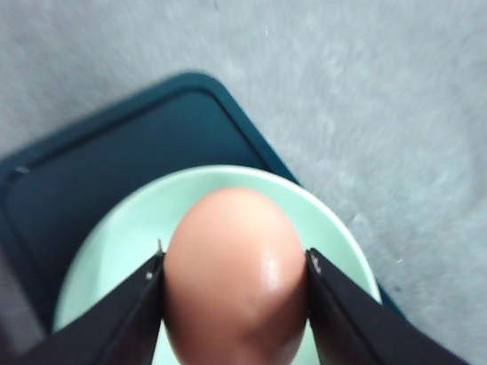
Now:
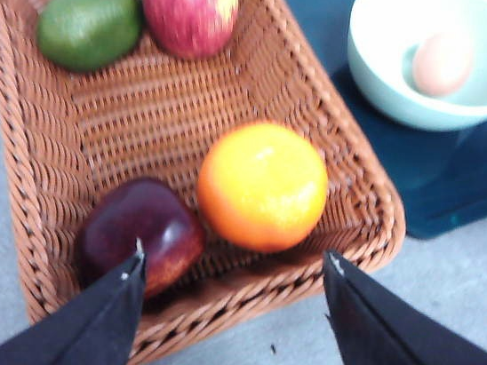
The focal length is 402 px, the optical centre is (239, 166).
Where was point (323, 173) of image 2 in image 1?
out of view
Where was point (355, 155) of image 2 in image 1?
out of view
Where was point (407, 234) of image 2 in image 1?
out of view
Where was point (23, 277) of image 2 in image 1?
out of view
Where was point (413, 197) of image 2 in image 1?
out of view
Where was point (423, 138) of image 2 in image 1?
out of view
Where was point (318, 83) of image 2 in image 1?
out of view
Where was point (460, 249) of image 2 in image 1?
out of view
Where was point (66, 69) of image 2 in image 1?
out of view
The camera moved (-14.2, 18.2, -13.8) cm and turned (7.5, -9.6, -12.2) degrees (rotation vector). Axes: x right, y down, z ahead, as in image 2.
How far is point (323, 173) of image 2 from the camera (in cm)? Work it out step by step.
Same point in image 1: out of view, so can't triangulate
Depth ≈ 22.7 cm
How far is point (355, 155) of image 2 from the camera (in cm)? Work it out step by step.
Same point in image 1: out of view, so can't triangulate
Depth ≈ 24.4 cm
